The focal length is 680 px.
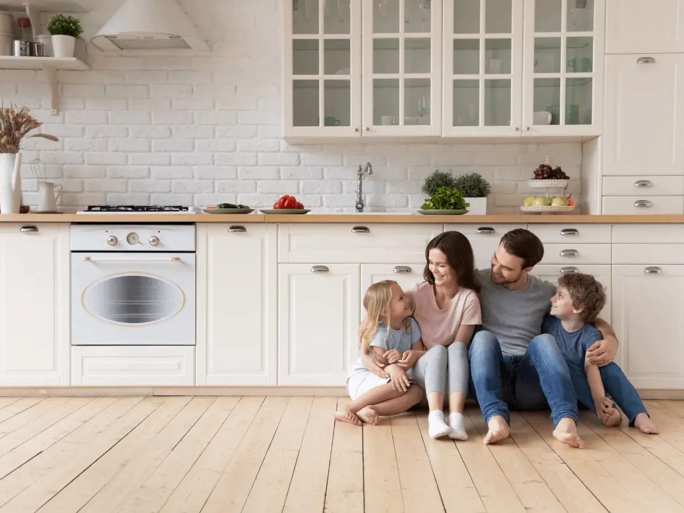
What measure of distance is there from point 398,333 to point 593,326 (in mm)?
803

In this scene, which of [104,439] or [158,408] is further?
[158,408]

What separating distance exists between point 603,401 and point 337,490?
125cm

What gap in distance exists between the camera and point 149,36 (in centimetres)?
336

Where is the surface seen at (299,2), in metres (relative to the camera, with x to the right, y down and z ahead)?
(-0.22, -1.29, 3.48)

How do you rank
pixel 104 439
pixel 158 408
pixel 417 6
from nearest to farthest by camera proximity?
1. pixel 104 439
2. pixel 158 408
3. pixel 417 6

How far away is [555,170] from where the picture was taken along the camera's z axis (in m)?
3.56

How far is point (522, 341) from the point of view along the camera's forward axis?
2853 mm

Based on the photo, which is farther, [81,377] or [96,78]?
[96,78]

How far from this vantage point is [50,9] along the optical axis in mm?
3704

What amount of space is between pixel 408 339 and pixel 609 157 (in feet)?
4.95

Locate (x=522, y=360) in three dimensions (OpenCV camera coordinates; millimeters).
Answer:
(724, 418, 2736)

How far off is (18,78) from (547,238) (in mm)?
2937

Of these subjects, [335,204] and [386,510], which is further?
[335,204]

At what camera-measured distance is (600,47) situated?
11.1 feet

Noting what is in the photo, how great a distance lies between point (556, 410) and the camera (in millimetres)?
2478

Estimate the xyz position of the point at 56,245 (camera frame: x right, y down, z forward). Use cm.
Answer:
(-130, -5, 312)

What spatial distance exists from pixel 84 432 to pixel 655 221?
8.38 ft

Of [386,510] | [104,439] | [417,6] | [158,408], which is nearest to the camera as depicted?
[386,510]

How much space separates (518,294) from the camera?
2869 millimetres

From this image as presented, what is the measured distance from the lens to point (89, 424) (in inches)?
105

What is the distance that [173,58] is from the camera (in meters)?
3.77

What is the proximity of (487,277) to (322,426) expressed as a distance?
37.0 inches
